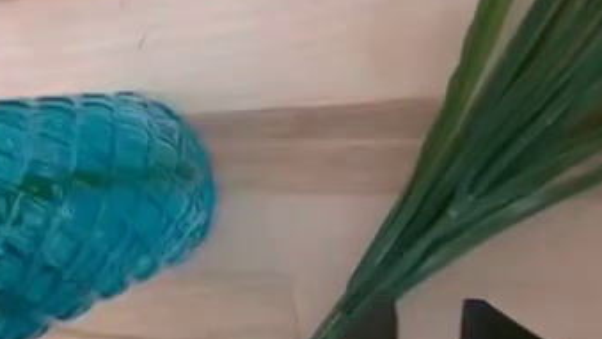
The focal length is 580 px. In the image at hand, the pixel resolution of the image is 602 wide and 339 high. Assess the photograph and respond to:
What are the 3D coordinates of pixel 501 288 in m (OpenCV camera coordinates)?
(0.051, 0.030, 0.137)

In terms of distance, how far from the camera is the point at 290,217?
6.21 inches

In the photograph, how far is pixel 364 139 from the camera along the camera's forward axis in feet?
0.474

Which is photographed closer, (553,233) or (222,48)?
(553,233)

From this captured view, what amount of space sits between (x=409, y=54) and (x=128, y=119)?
2.61 inches

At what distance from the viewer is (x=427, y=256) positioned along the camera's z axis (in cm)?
14.0

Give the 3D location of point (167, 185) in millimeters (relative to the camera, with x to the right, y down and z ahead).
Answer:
(-30, 4, 135)

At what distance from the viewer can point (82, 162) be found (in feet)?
0.381

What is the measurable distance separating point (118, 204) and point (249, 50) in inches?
2.20

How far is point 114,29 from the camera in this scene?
0.555 ft

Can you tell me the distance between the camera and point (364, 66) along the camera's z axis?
0.141 meters

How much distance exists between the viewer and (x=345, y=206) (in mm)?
150

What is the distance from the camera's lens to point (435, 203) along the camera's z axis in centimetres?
13.7

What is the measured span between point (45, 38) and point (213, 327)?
0.323 feet

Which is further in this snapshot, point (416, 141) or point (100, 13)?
point (100, 13)

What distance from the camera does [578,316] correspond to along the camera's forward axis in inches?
5.12

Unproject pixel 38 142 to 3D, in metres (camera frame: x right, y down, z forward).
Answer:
(-0.048, -0.005, 0.113)

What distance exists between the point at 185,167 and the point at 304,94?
35mm

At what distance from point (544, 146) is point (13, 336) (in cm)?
11.1

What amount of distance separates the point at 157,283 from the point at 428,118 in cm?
10.0

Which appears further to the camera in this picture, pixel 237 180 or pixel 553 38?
pixel 237 180
